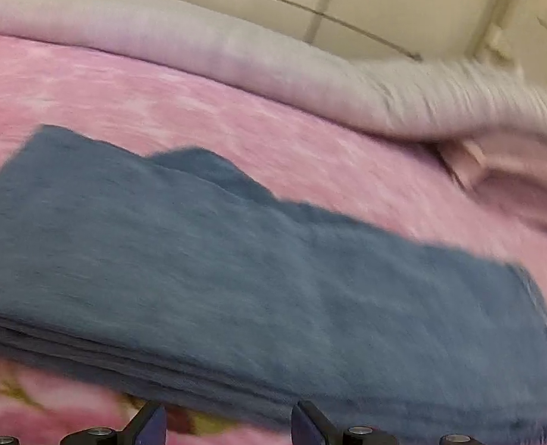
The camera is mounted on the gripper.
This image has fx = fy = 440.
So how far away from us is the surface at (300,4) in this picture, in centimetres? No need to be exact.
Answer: 203 centimetres
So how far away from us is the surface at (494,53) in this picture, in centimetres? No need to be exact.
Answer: 187 centimetres
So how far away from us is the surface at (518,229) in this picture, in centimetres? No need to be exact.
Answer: 83 centimetres
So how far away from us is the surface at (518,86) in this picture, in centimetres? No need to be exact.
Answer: 85 centimetres
